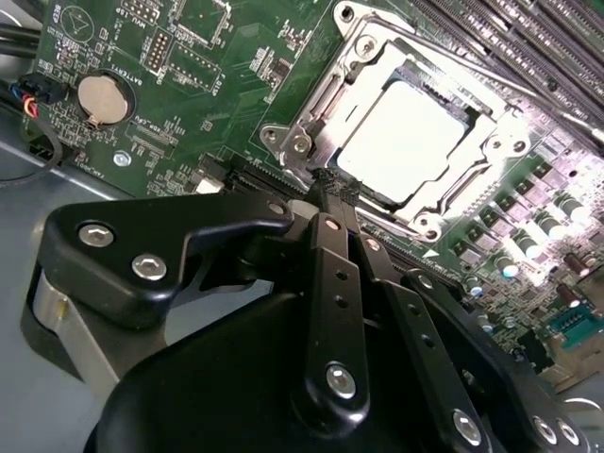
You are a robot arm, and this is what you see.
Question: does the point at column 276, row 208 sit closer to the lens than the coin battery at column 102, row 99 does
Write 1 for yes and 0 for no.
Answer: 1

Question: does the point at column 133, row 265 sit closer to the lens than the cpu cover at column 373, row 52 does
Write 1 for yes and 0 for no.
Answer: 1

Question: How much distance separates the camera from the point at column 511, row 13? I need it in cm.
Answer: I'd estimate 13.5 centimeters.

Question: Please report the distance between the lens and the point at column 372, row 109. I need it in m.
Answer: The point at column 372, row 109 sits about 0.149 meters away.

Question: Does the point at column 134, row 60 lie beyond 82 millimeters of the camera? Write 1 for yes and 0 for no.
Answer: 1

